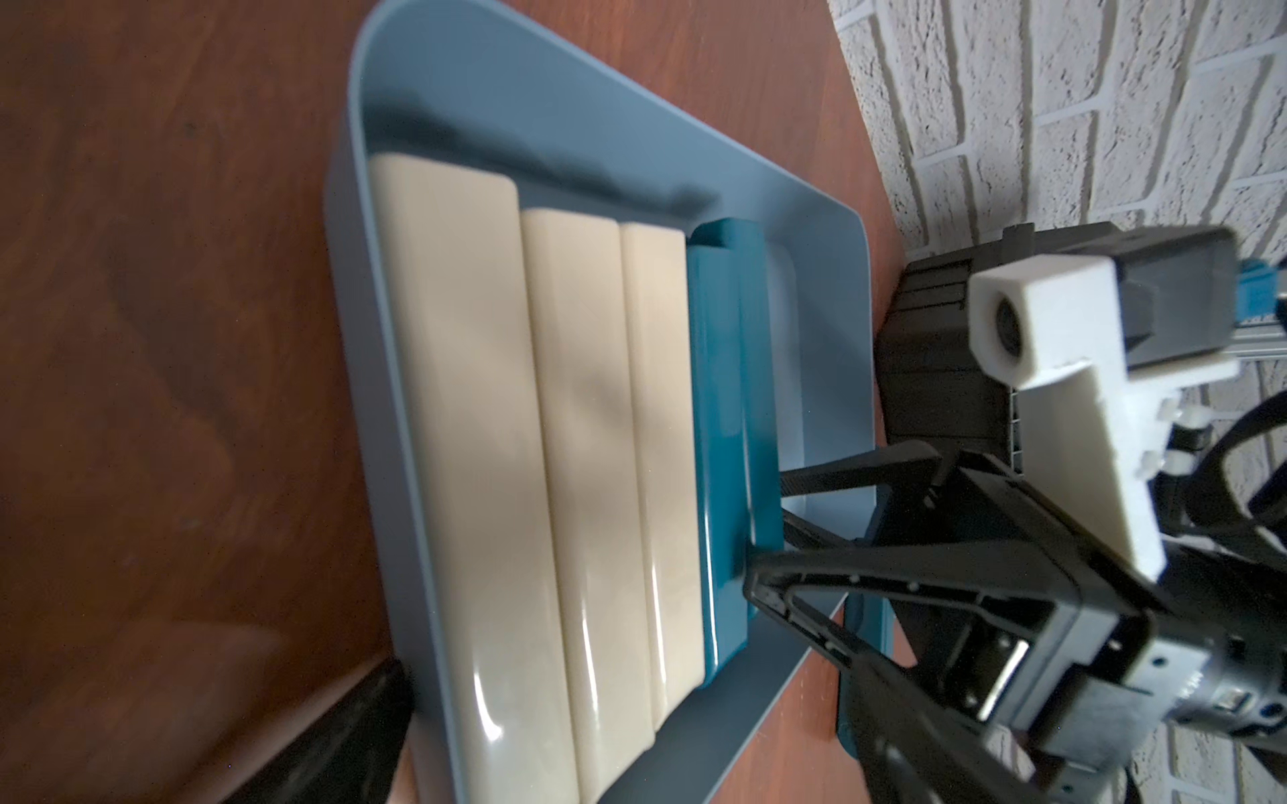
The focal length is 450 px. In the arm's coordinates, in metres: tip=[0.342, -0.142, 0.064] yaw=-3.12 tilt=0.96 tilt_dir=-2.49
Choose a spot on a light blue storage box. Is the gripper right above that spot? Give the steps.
Light blue storage box: at (471, 88)
Where the gripper would land: (584, 639)
Gap right in the picture ~ -0.027 m
Gap up in the picture ~ 0.113 m
Picture right, in the arm's axes = (cos(yaw), sin(yaw)) = (cos(-3.12), sin(-3.12)) = (-1.000, -0.022)
Picture up, in the arm's axes = (-sin(yaw), cos(yaw)) = (0.022, -1.000)
Move = gap right * picture right + gap up * picture up = -0.027 * (-1.000, -0.022) + 0.113 * (0.022, -1.000) = (0.029, -0.112) m
Goal = tip + move = (0.342, -0.142) + (0.029, -0.112) = (0.371, -0.254) m
Length of the move = sqrt(0.029**2 + (-0.112)**2) = 0.116 m
Lined up (within 0.02 m)? 0.116 >= 0.02, so no
